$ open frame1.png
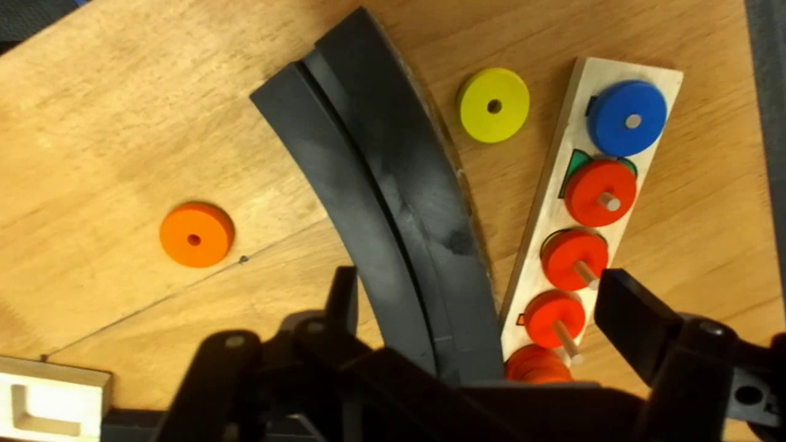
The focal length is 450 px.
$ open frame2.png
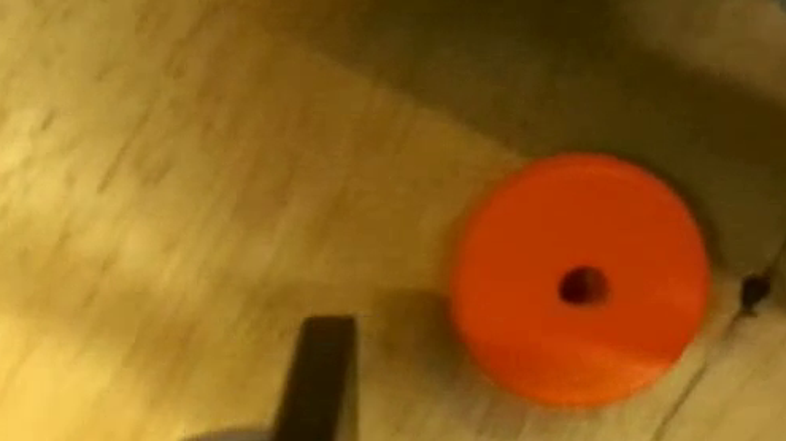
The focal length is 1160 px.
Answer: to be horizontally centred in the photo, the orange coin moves left.
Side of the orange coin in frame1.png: left.
